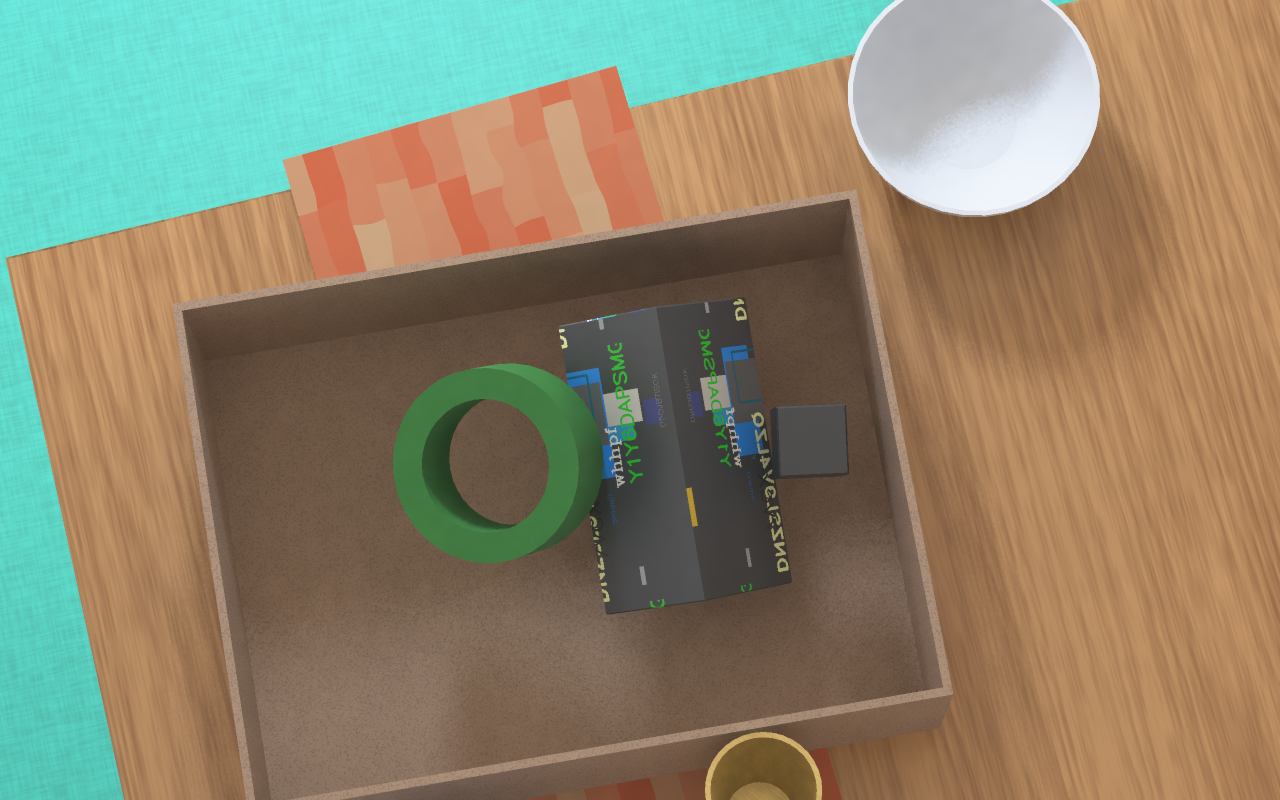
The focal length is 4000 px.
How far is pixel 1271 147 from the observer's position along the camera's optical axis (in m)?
2.442

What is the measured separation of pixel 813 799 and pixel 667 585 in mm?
147

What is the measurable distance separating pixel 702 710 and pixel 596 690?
0.064 metres

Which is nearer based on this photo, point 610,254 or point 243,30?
point 610,254

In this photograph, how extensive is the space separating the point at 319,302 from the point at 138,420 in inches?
6.07

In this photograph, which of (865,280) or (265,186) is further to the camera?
(265,186)

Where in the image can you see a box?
(678, 455)

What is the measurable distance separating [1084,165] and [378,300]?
0.443m

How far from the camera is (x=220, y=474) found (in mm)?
2382

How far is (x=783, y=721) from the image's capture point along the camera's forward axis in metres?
2.240

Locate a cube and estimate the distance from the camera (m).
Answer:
(809,441), 2.291 m

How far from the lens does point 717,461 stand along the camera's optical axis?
228.7 cm

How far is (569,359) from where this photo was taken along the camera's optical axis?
7.553ft

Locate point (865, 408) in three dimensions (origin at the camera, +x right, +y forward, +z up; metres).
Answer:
(0.136, 2.403, -0.005)

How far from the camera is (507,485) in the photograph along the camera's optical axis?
239.3 centimetres

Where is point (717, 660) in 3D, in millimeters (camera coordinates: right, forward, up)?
(46, 2367, -154)

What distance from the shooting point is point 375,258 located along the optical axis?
7.969ft

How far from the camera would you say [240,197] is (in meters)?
3.142
